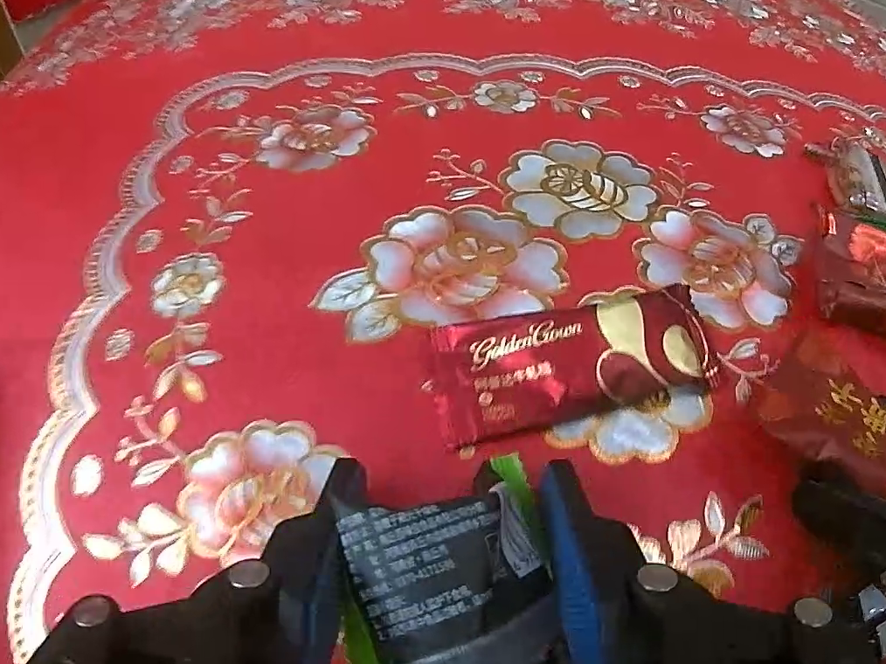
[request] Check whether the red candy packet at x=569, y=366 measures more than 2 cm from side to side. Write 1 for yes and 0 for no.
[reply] 1
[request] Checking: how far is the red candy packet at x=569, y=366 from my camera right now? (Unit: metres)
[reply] 0.140 m.
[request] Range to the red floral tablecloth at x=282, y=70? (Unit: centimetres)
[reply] 23.4 cm.
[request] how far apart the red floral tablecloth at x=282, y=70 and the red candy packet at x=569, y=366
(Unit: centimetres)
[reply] 20.5 cm.
